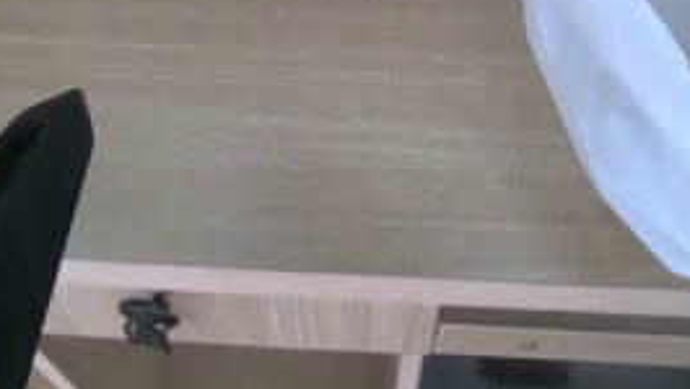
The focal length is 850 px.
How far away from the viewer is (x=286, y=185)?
16.84 inches

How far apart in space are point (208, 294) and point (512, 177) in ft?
0.54

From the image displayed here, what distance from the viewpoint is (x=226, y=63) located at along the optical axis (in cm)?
46.7

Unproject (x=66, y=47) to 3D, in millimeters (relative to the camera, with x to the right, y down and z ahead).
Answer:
(-154, -80, 472)

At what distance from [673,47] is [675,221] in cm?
7.4

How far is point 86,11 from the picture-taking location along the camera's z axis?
19.11 inches

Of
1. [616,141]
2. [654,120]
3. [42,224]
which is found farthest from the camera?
[616,141]

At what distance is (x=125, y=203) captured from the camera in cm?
42.2

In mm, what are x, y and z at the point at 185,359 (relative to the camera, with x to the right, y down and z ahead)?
(-185, 191, 1009)

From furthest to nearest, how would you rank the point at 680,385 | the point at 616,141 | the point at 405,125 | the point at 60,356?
the point at 680,385 > the point at 60,356 > the point at 405,125 > the point at 616,141

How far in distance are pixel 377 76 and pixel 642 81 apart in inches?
6.09

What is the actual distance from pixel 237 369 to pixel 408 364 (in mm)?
422

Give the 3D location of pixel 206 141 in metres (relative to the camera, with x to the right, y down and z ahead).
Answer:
(-0.071, -0.027, 0.440)

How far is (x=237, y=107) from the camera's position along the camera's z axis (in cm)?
45.1

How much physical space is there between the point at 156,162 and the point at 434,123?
0.14m

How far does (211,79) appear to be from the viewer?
1.514ft

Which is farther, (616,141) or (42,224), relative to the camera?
(616,141)

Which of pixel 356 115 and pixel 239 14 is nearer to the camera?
pixel 356 115

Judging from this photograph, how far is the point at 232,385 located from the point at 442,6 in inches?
24.55

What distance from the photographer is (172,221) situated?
1.368 feet

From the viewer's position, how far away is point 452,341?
528 mm

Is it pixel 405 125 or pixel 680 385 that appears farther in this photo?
pixel 680 385

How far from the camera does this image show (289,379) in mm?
996
